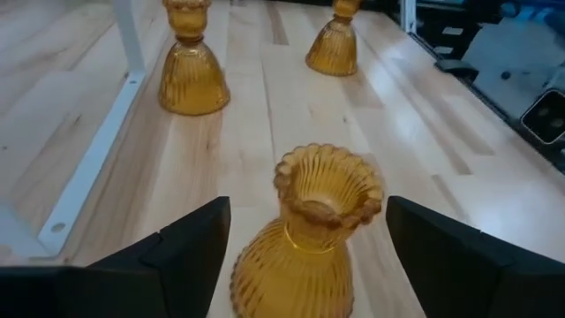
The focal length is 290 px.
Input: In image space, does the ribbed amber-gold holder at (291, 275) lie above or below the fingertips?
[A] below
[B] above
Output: A
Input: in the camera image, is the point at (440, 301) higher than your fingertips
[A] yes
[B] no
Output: B
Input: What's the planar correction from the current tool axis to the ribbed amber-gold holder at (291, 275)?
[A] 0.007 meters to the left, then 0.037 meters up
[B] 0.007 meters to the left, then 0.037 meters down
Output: B
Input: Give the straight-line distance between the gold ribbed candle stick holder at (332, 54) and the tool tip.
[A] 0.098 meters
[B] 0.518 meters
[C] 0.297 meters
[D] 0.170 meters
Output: C
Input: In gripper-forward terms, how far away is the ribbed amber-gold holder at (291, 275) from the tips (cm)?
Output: 0.7 centimeters
